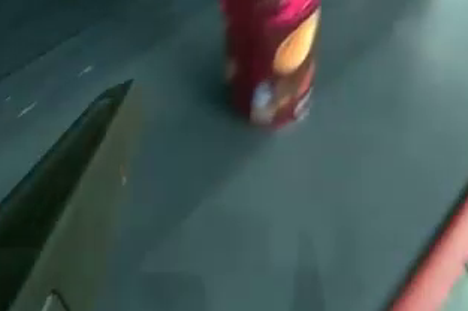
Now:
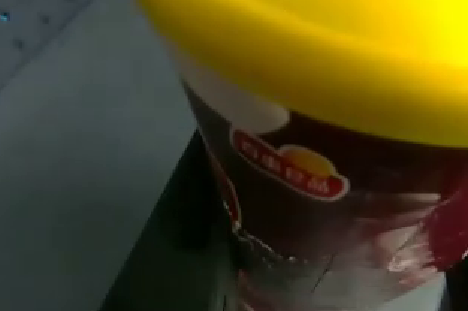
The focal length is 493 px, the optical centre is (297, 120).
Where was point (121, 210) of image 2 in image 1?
[238, 114]
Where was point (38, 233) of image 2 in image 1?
[184, 116]
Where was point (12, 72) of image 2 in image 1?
[184, 19]
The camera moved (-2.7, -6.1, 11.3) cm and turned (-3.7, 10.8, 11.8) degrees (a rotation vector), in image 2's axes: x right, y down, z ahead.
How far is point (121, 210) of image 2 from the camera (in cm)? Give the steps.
Match in image 1: (238, 114)
Lens distortion: small
With the camera's turn undone = (238, 114) rotated by (3.7, -10.8, -11.8) degrees = (137, 104)
Shift in y = 104 - 210 = -106 px
Pixels from centre = 104 - 120 = -16 px
Depth = (focal length × move down - pixels from centre × move ahead) / shift = (493 × (-6.1) - (-16) × 11.3) / (-106) = (-3007.3 - (-180.8)) / (-106) = -2826.5 / (-106) = 26.7 cm
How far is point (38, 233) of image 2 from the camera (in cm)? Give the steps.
Match in image 1: (184, 116)
Lens distortion: small
With the camera's turn undone = (184, 116) rotated by (3.7, -10.8, -11.8) degrees = (79, 118)
Shift in y = 118 - 233 = -115 px
Pixels from centre = 118 - 120 = -2 px
Depth = (focal length × move down - pixels from centre × move ahead) / shift = (493 × (-6.1) - (-2) × 11.3) / (-115) = (-3007.3 - (-22.6)) / (-115) = -2984.7 / (-115) = 26.0 cm
